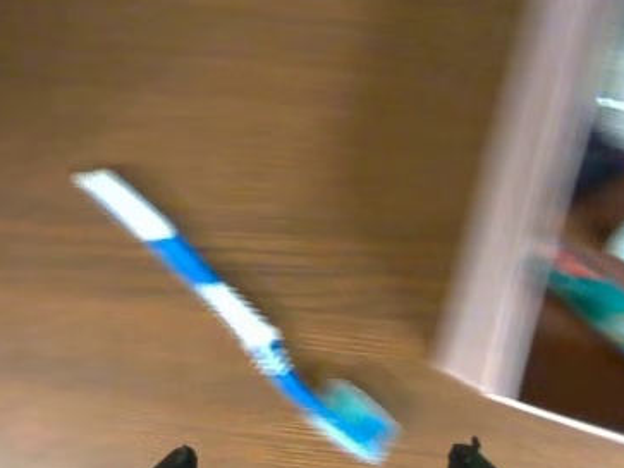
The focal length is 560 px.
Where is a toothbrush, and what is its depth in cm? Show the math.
Pixel: (344, 412)
Edges: (74, 174), (386, 450)
Size in pixels = sqrt((386 - 74)^2 + (450 - 174)^2) = 417 px
True size ≈ 20.3 cm
Depth = focal length * true size / size in pixels = 560 * 20.3 / 417 = 27.3 cm
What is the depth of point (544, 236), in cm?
26.9
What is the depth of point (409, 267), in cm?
27.1
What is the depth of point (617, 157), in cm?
27.2
